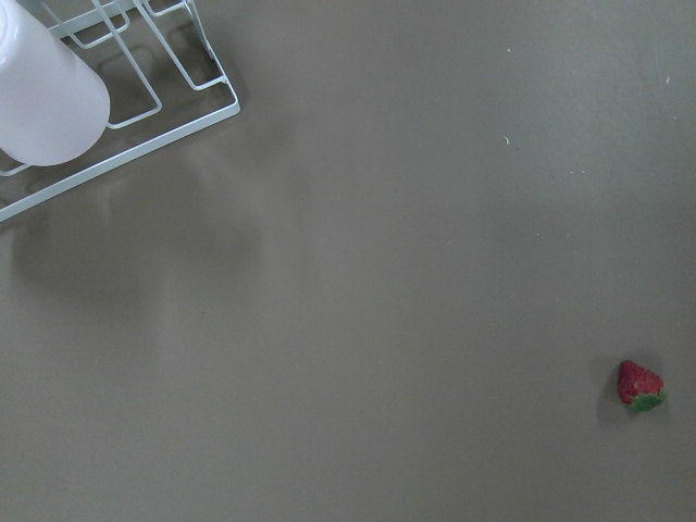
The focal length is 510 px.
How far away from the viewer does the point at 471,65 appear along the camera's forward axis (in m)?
0.443

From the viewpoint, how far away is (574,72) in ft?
1.469

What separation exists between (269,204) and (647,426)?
340 mm

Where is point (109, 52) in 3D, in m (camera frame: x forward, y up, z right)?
(0.422, 0.177, -0.200)

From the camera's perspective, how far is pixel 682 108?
44.7cm

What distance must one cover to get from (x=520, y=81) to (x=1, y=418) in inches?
19.25

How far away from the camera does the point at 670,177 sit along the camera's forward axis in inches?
17.01

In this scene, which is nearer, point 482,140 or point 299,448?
point 299,448

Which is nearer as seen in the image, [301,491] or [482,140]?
[301,491]

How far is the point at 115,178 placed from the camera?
40.2 centimetres

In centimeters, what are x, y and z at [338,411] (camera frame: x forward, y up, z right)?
(37.5, -11.0, -0.7)

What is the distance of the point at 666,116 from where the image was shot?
17.49 inches

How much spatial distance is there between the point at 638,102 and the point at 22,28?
0.464 m

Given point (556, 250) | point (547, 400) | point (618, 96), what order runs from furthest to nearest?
1. point (618, 96)
2. point (556, 250)
3. point (547, 400)

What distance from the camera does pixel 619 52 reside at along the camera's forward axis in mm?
455

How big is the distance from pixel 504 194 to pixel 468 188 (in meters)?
0.030

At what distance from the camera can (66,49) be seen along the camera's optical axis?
29.5 centimetres
